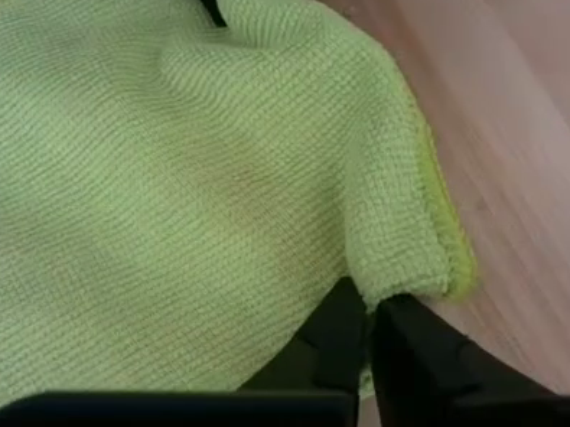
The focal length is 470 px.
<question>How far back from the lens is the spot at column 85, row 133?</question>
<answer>12.8 cm</answer>
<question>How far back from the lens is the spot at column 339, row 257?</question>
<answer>11.3 cm</answer>
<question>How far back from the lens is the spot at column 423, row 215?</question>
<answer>10.2 cm</answer>
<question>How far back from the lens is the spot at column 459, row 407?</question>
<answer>5.3 cm</answer>
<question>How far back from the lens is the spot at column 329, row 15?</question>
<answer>12.0 cm</answer>
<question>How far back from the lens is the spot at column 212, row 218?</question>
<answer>11.9 cm</answer>
